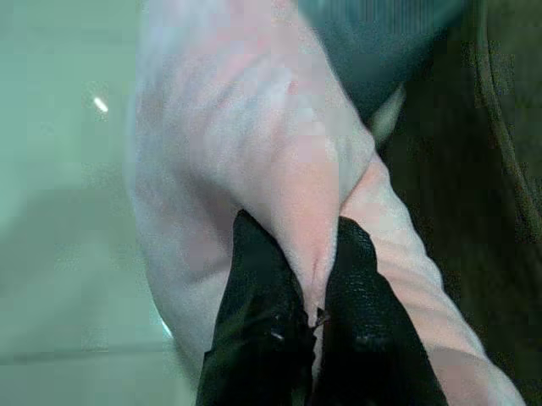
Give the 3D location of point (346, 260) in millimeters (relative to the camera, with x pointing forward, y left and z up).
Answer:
(65, -14, -11)

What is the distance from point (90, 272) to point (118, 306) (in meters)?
0.065

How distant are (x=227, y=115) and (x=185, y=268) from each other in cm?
5.9

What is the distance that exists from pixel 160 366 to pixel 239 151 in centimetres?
44.2

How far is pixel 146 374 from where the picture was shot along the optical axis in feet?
1.431

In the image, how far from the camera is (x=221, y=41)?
130 millimetres

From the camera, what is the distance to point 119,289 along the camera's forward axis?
47.8cm

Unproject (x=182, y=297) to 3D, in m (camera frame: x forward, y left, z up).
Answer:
(0.129, 0.034, -0.036)

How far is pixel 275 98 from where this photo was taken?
0.095m

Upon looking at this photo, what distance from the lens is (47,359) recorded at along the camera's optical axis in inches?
16.82

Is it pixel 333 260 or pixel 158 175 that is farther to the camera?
pixel 158 175

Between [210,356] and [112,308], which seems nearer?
[210,356]

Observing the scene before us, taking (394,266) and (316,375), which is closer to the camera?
(316,375)

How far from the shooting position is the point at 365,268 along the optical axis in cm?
6.5

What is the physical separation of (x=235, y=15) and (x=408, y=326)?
13.1 cm

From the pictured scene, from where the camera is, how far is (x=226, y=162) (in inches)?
3.63

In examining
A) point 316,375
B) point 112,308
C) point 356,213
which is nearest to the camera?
point 316,375

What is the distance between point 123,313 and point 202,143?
17.17 inches

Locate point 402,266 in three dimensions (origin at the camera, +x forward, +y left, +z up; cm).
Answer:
(11.6, -4.3, -2.2)

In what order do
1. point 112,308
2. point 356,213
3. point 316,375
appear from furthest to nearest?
point 112,308
point 356,213
point 316,375

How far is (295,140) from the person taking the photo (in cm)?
7.9

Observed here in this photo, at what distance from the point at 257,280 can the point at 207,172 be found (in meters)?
0.047

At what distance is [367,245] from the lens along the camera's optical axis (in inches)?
2.75
